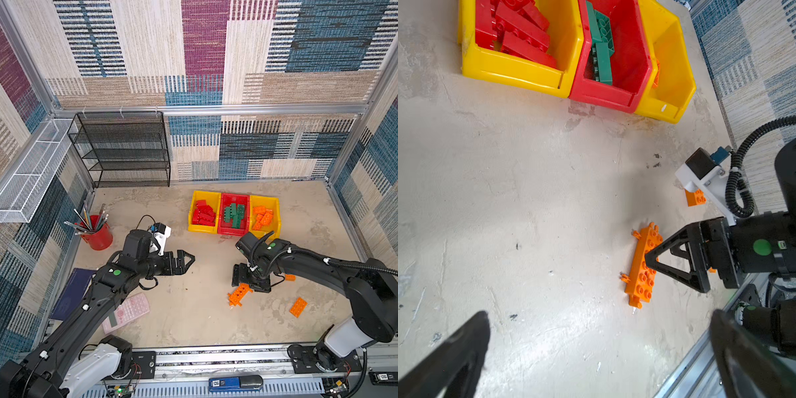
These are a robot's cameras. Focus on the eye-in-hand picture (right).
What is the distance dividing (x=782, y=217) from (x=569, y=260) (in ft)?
0.77

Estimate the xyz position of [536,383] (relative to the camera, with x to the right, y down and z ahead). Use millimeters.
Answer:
(-61, 176, 233)

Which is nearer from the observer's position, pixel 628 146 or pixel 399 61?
pixel 399 61

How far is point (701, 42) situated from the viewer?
2.293 feet

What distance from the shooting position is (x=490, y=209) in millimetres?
237

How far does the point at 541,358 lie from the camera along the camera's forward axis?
0.24m

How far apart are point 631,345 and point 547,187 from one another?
228 mm

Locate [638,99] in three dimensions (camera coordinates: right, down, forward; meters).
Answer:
(0.065, -0.147, 0.344)

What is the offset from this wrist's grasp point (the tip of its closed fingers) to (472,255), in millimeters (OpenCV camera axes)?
(-122, 3, 126)

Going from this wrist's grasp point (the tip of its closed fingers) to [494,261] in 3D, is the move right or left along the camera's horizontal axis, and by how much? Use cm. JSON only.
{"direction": "left", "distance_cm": 10.5}

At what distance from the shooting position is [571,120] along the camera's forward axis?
0.32 metres

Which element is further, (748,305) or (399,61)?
(748,305)

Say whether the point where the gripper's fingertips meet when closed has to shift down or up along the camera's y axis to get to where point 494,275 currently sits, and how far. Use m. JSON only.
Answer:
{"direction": "down", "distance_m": 0.024}

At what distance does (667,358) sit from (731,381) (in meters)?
0.31

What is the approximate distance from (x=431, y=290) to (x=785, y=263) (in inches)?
12.89

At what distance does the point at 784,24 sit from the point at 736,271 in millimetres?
667

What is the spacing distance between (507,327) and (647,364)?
0.678 ft

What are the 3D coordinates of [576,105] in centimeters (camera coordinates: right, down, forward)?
(-3.1, -13.2, 33.0)

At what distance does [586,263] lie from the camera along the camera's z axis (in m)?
0.29

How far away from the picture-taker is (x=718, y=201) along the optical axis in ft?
0.84

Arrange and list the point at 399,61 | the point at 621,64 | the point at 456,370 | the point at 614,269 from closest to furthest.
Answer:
the point at 456,370 → the point at 399,61 → the point at 614,269 → the point at 621,64

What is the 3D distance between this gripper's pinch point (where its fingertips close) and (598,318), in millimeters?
212

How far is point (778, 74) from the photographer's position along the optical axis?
0.58 meters

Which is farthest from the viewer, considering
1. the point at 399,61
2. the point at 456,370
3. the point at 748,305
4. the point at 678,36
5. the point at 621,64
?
the point at 748,305

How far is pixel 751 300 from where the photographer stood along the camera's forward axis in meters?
0.50

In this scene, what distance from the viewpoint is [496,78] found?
9.24 inches

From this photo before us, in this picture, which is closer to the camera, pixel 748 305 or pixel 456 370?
pixel 456 370
